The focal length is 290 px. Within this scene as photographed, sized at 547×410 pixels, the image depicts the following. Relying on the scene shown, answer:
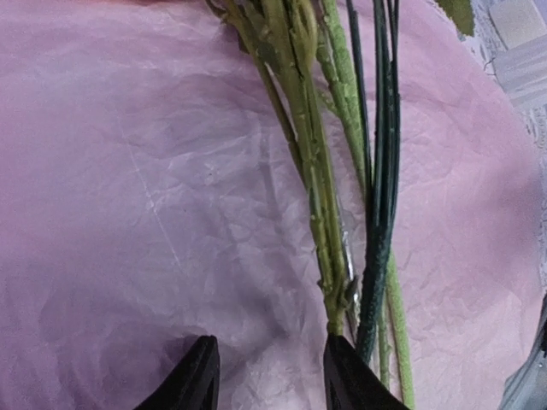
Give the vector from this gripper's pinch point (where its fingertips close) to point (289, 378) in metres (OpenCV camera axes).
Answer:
(0.007, 0.024, 0.015)

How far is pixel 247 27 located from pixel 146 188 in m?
0.071

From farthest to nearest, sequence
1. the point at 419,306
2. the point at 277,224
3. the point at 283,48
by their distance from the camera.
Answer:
the point at 419,306
the point at 277,224
the point at 283,48

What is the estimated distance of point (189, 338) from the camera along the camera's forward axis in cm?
9.5

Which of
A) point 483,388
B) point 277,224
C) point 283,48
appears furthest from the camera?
point 483,388

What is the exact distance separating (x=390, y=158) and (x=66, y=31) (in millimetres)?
138

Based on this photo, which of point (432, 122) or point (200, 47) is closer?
point (200, 47)

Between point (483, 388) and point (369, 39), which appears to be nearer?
point (369, 39)

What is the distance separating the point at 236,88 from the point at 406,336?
154mm

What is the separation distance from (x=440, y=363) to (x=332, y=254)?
0.434 ft

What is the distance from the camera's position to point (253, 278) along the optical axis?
0.354ft

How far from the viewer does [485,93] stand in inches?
8.88

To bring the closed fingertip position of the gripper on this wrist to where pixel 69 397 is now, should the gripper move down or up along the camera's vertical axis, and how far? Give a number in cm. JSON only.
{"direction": "down", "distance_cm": 2.0}

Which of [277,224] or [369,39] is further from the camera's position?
[369,39]

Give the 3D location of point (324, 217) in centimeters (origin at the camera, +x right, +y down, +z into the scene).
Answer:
(2.0, 0.6, 10.7)

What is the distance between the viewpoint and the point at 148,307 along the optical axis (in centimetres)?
9.0

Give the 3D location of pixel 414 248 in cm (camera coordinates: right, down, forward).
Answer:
(8.0, 2.6, 14.7)

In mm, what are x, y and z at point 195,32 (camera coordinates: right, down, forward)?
(-33, -73, 108)

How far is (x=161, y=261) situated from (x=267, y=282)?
0.133 ft

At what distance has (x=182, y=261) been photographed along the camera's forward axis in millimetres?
98

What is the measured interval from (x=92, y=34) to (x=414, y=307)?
0.206 metres

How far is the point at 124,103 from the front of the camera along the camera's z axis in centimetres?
9.5

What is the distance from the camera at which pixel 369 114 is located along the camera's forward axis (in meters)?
0.132

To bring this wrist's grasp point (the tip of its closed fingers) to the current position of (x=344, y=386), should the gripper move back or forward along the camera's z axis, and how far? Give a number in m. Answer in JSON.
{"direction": "back", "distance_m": 0.027}

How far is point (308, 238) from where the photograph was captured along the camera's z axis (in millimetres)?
120

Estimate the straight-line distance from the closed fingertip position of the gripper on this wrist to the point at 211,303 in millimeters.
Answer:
27

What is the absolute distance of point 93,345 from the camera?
0.080 m
